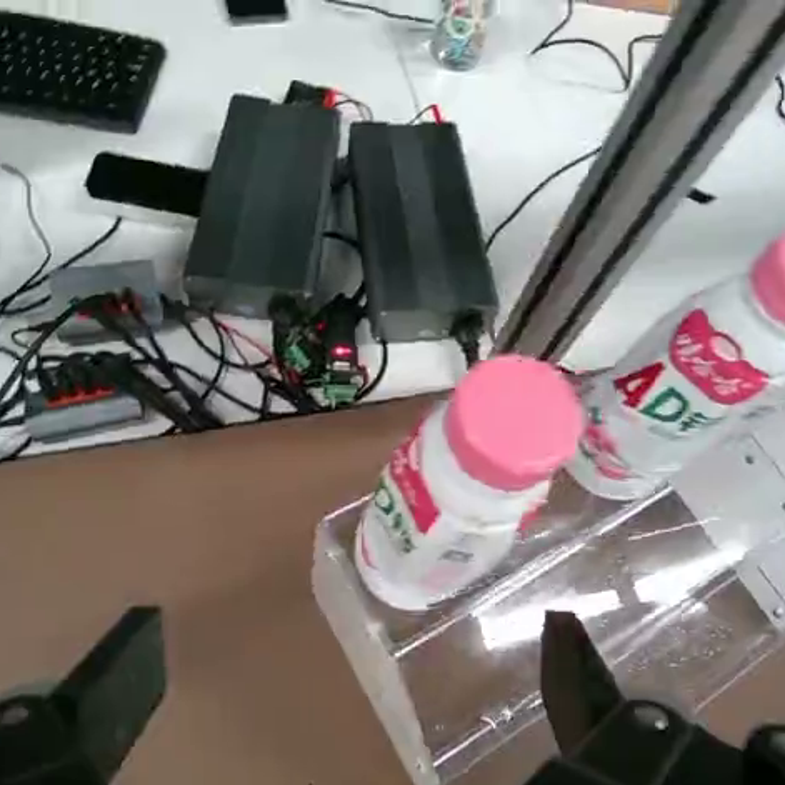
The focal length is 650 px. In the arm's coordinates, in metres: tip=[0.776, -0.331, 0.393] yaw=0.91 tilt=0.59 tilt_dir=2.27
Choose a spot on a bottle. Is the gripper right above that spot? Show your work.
Bottle: pixel (467, 475)
Going straight down, the gripper lands at: (320, 689)
Offset right in the picture ≈ 0.035 m
Offset up in the picture ≈ 0.048 m
Picture right, in the arm's axes = (cos(yaw), sin(yaw)) = (cos(0.91), sin(0.91)) = (0.614, 0.790)
Picture up, in the arm's axes = (-sin(yaw), cos(yaw)) = (-0.790, 0.614)
Move = offset right × picture right + offset up × picture up = 0.035 × (0.614, 0.790) + 0.048 × (-0.790, 0.614) = (-0.016, 0.057) m
New position = tip + move = (0.776, -0.331) + (-0.016, 0.057) = (0.760, -0.274) m
Length of the move = √((-0.016)² + 0.057²) = 0.059 m
Lined up (within 0.02 m)? 0.059 ≥ 0.02, so no
